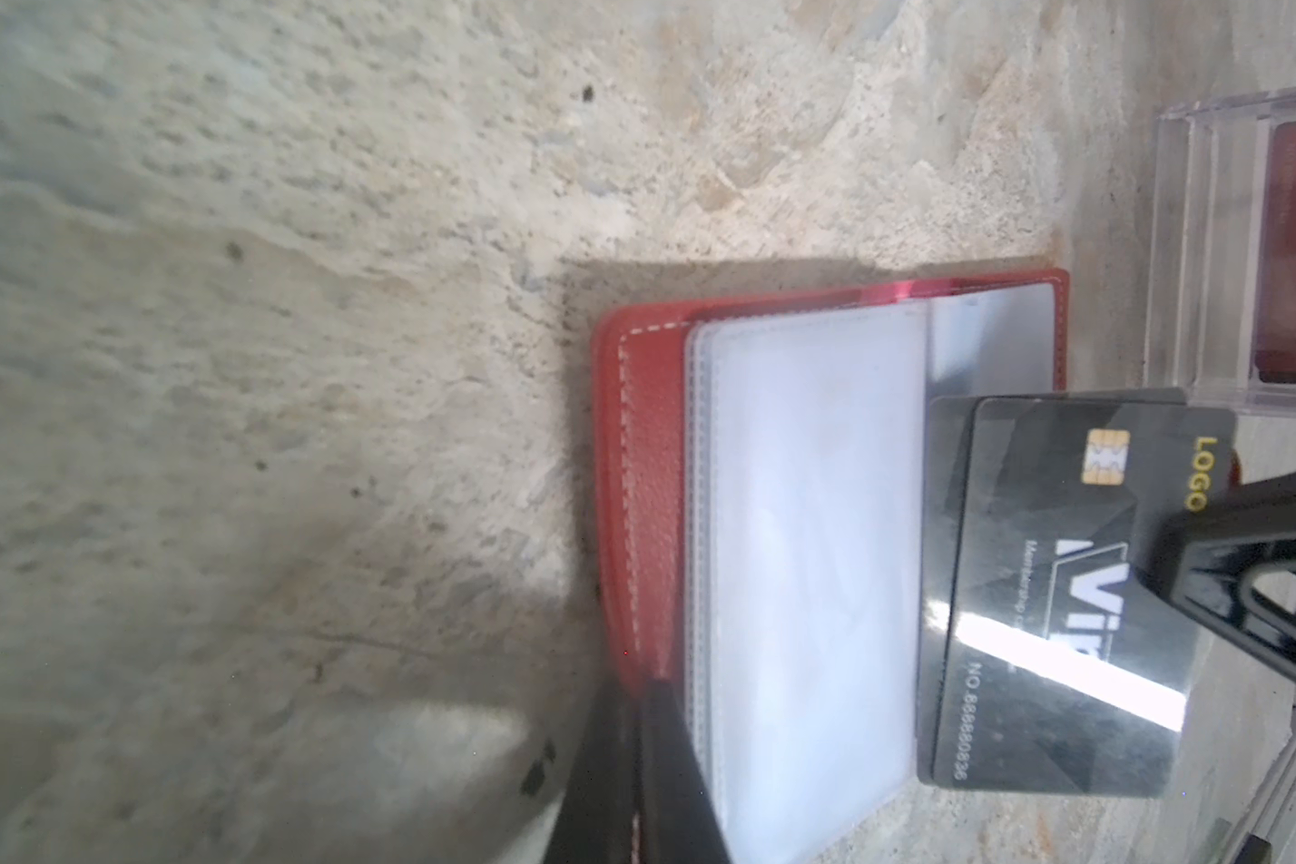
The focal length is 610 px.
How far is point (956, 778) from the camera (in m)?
0.141
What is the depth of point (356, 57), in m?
0.067
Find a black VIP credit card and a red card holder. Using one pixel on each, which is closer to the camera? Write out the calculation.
Black VIP credit card: pixel (1063, 673), depth ≈ 13.9 cm
Red card holder: pixel (639, 333), depth ≈ 8.9 cm
Compare the depths: 8.9 < 13.9
Closer: red card holder
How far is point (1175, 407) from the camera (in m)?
0.135
